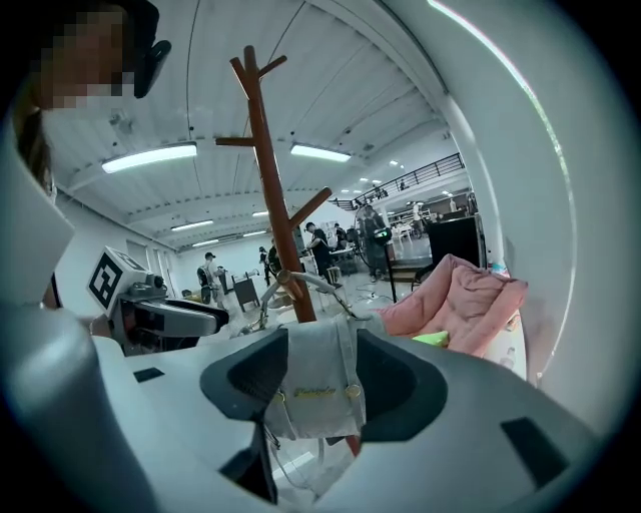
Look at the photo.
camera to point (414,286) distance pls 1.9m
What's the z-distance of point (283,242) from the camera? 0.2m
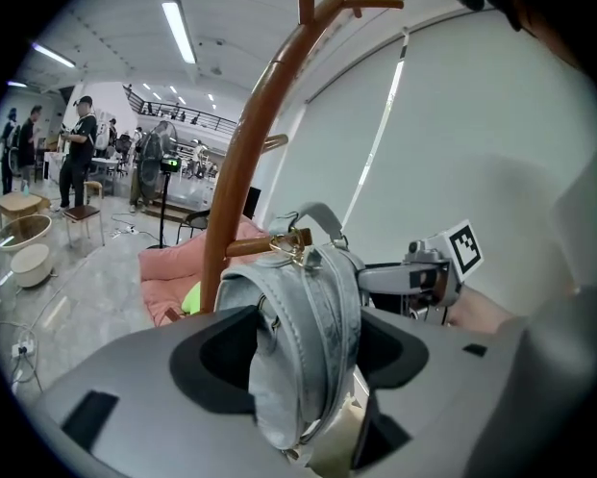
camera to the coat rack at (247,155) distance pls 0.1m
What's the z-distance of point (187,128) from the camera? 3.4m
